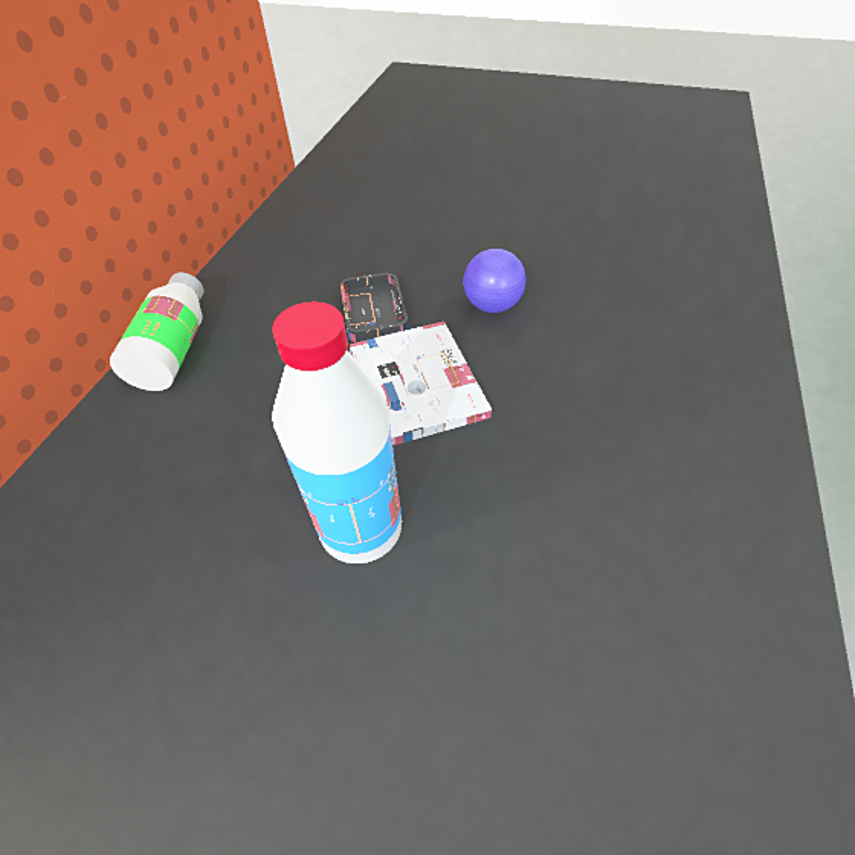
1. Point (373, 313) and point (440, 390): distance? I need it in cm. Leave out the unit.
12
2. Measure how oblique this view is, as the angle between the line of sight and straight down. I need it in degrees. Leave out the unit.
38
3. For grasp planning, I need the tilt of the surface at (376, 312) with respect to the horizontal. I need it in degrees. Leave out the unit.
0
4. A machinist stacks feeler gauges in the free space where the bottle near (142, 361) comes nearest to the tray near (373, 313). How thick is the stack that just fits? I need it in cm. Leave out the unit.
13
